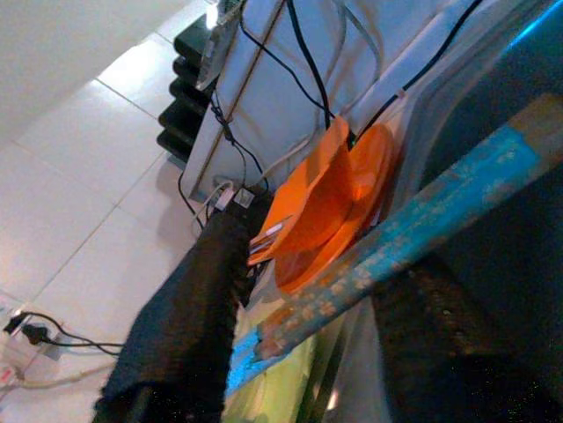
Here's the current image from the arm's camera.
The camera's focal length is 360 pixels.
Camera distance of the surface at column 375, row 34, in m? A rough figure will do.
~0.41 meters
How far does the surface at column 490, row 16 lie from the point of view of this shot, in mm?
~329 millimeters
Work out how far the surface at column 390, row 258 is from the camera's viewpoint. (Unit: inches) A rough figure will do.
~3 inches
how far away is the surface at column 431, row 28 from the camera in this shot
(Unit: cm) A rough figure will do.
~38 centimeters
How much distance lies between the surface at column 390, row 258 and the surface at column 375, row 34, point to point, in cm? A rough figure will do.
~41 centimeters
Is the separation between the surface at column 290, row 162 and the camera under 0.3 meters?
nope
